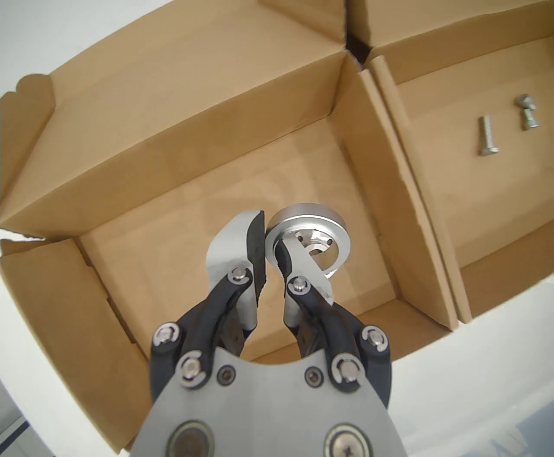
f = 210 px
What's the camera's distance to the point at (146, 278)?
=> The camera sees the point at (146, 278) at a depth of 216 mm.
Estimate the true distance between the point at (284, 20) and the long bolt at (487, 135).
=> The straight-line distance between the point at (284, 20) and the long bolt at (487, 135) is 227 mm.
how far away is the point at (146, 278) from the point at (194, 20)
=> Taking depth into account, the point at (194, 20) and the point at (146, 278) are 310 mm apart.
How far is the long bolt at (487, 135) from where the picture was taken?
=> The estimated depth of the long bolt at (487, 135) from the camera is 191 mm.
